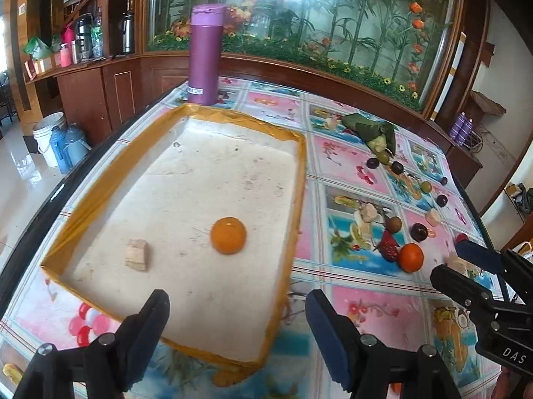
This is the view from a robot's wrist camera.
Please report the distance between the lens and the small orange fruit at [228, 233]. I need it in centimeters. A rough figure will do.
19 cm

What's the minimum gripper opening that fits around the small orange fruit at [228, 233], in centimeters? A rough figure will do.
3 cm

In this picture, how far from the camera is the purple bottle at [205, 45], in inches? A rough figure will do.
13 in

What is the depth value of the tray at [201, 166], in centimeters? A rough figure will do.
28 cm

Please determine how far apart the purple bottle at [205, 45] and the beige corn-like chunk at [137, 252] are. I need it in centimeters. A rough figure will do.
39 cm

